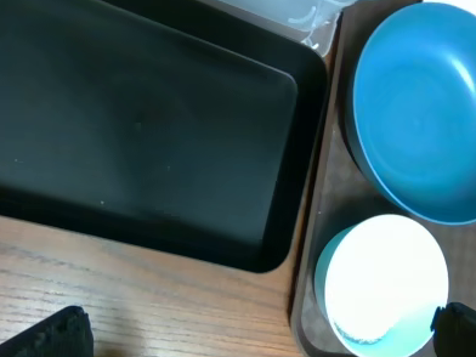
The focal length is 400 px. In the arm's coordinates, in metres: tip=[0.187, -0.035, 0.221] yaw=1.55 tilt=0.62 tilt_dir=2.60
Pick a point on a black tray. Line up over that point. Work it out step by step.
Black tray: pixel (102, 111)
Where the gripper would land: (162, 250)
Gap right in the picture: about -0.047 m
Gap up in the picture: about 0.106 m
Picture right, in the arm's axes = (cos(yaw), sin(yaw)) = (cos(1.55), sin(1.55)) = (0.021, 1.000)
Picture up, in the arm's axes = (-sin(yaw), cos(yaw)) = (-1.000, 0.021)
Move = gap right * picture right + gap up * picture up = -0.047 * (0.021, 1.000) + 0.106 * (-1.000, 0.021) = (-0.107, -0.045) m
Target = tip + move = (0.187, -0.035) + (-0.107, -0.045) = (0.080, -0.080) m
Distance to move = sqrt((-0.107)^2 + (-0.045)^2) = 0.116 m
Lined up to begin with (within 0.02 m)? 0.116 >= 0.02, so no
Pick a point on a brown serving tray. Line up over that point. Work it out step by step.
Brown serving tray: pixel (347, 202)
Where the gripper would land: (162, 250)
Gap right in the picture: about 0.167 m
Gap up in the picture: about 0.040 m
Picture right, in the arm's axes = (cos(yaw), sin(yaw)) = (cos(1.55), sin(1.55)) = (0.021, 1.000)
Picture up, in the arm's axes = (-sin(yaw), cos(yaw)) = (-1.000, 0.021)
Move = gap right * picture right + gap up * picture up = 0.167 * (0.021, 1.000) + 0.040 * (-1.000, 0.021) = (-0.036, 0.168) m
Target = tip + move = (0.187, -0.035) + (-0.036, 0.168) = (0.151, 0.133) m
Distance to move = sqrt((-0.036)^2 + 0.168^2) = 0.172 m
Lined up to begin with (within 0.02 m)? 0.172 >= 0.02, so no
